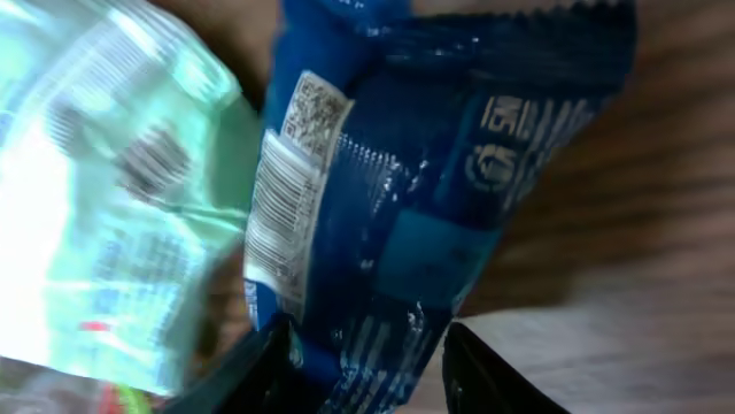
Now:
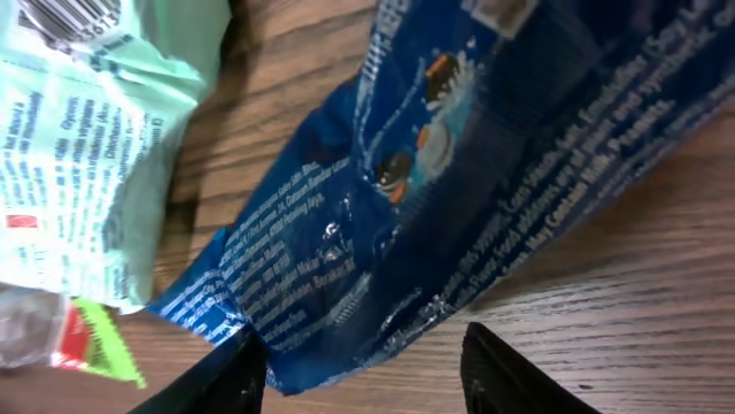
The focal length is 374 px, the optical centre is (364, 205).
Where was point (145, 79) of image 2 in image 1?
[202, 216]
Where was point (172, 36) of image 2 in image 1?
[225, 181]
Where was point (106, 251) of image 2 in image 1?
[155, 349]
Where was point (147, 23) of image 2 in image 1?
[207, 175]
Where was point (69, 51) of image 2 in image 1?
[147, 200]
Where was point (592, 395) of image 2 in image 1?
out of view
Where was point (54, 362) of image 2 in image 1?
out of view
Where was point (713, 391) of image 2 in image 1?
out of view
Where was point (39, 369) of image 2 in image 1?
out of view
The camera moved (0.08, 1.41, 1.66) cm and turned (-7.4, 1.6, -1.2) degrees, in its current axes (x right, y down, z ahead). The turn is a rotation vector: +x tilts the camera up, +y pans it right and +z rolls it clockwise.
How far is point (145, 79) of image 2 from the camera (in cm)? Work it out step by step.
In image 1: (202, 216)
Lens distortion: small
With the camera's turn undone = (202, 216) rotated by (7.4, -1.6, 1.2) degrees = (189, 164)
Shift in y = 164 − 79 = 85 px
Pixels from centre = 164 − 205 = -41 px
Depth = (focal length × move down − pixels from centre × move ahead) ÷ shift = (374 × 1.41 − (-41) × 1.66) ÷ 85 = (527.34 − (-68.06)) ÷ 85 = 595.4 ÷ 85 = 7.0 cm
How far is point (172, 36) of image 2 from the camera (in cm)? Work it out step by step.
In image 1: (225, 181)
Lens distortion: small
With the camera's turn undone = (225, 181) rotated by (7.4, -1.6, 1.2) degrees = (211, 128)
Shift in y = 128 − 36 = 92 px
Pixels from centre = 128 − 205 = -77 px
Depth = (focal length × move down − pixels from centre × move ahead) ÷ shift = (374 × 1.41 − (-77) × 1.66) ÷ 92 = (527.34 − (-127.82)) ÷ 92 = 655.16 ÷ 92 = 7.1 cm
